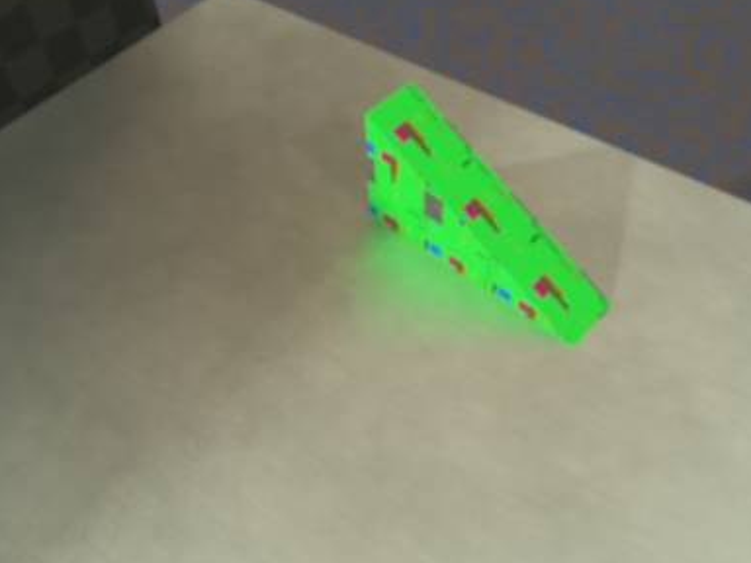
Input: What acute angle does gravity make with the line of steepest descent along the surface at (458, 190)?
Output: ~62 degrees
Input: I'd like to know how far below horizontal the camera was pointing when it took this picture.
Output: ~51 degrees
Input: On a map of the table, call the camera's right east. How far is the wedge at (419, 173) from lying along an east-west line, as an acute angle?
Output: ~43 degrees
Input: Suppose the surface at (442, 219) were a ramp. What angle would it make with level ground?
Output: ~89 degrees
